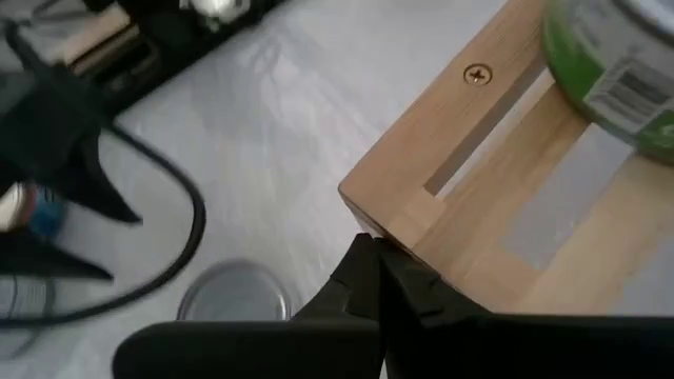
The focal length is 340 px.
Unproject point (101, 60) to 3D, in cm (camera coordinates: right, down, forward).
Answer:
(-27.2, -14.8, 38.1)

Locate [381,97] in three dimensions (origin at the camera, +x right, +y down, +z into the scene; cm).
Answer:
(3.7, -8.6, 31.2)

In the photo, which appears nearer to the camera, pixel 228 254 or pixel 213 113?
pixel 228 254

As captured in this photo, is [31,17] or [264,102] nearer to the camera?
[264,102]

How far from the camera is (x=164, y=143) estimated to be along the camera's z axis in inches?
13.37

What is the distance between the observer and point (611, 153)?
255 mm

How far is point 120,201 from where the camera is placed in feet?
0.850

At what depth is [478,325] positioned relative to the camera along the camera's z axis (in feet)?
0.132

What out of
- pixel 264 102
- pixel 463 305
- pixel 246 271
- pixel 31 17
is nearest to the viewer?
pixel 463 305

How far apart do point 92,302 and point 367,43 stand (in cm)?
34.6

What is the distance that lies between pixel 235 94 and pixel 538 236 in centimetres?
30.2

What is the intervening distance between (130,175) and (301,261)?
0.663ft

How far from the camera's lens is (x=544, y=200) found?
0.252 m

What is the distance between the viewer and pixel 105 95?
356 mm

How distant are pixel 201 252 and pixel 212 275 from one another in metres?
0.024

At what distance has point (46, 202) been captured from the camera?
0.321 metres

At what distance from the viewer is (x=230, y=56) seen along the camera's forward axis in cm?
36.8

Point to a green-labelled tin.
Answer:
(610,63)
